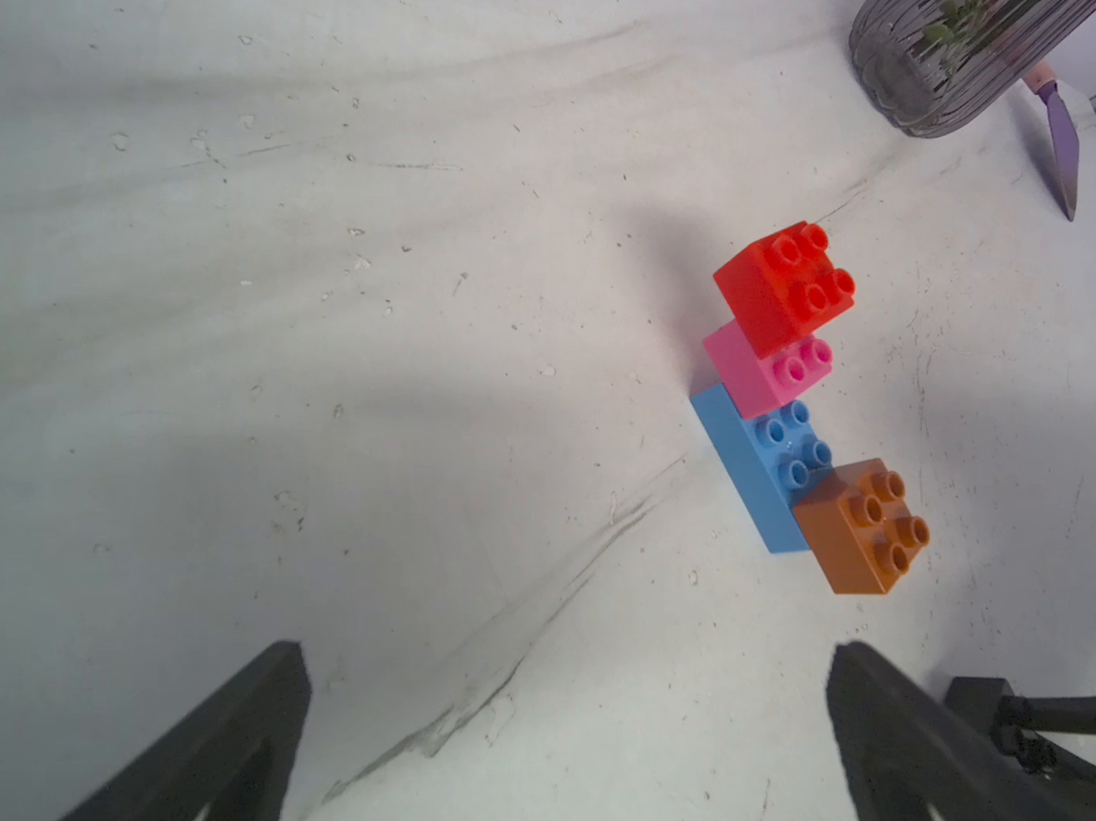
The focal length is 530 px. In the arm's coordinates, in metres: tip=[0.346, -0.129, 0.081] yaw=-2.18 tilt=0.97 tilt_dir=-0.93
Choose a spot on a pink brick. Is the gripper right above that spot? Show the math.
Pink brick: at (764, 383)
Where the gripper would land: (478, 658)
Error right in the image ≈ 0.080 m
Error up in the image ≈ 0.077 m
Image right, in the arm's axes = (cos(yaw), sin(yaw)) = (cos(-2.18), sin(-2.18)) = (-0.572, -0.820)
Image up, in the arm's axes = (-sin(yaw), cos(yaw)) = (0.820, -0.572)
Move = error right * image right + error up * image up = 0.080 * (-0.572, -0.820) + 0.077 * (0.820, -0.572) = (0.017, -0.110) m
Target = tip + move = (0.346, -0.129) + (0.017, -0.110) = (0.363, -0.239) m
Distance to move = sqrt(0.017^2 + (-0.110)^2) = 0.111 m
Lined up (within 0.02 m)? 0.111 >= 0.02, so no
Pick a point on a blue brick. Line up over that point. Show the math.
Blue brick: at (774, 455)
Where the gripper would land: (478, 658)
Error right in the image ≈ 0.099 m
Error up in the image ≈ 0.061 m
Image right, in the arm's axes = (cos(yaw), sin(yaw)) = (cos(-2.18), sin(-2.18)) = (-0.572, -0.820)
Image up, in the arm's axes = (-sin(yaw), cos(yaw)) = (0.820, -0.572)
Move = error right * image right + error up * image up = 0.099 * (-0.572, -0.820) + 0.061 * (0.820, -0.572) = (-0.007, -0.116) m
Target = tip + move = (0.346, -0.129) + (-0.007, -0.116) = (0.339, -0.245) m
Distance to move = sqrt((-0.007)^2 + (-0.116)^2) = 0.116 m
Lined up before the move (within 0.02 m)? 0.116 >= 0.02, so no
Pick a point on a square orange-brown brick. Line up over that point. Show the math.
Square orange-brown brick: at (864, 534)
Where the gripper would land: (478, 658)
Error right in the image ≈ 0.116 m
Error up in the image ≈ 0.033 m
Image right, in the arm's axes = (cos(yaw), sin(yaw)) = (cos(-2.18), sin(-2.18)) = (-0.572, -0.820)
Image up, in the arm's axes = (-sin(yaw), cos(yaw)) = (0.820, -0.572)
Move = error right * image right + error up * image up = 0.116 * (-0.572, -0.820) + 0.033 * (0.820, -0.572) = (-0.039, -0.114) m
Target = tip + move = (0.346, -0.129) + (-0.039, -0.114) = (0.307, -0.243) m
Distance to move = sqrt((-0.039)^2 + (-0.114)^2) = 0.120 m
Lined up before the move (within 0.02 m)? 0.120 >= 0.02, so no
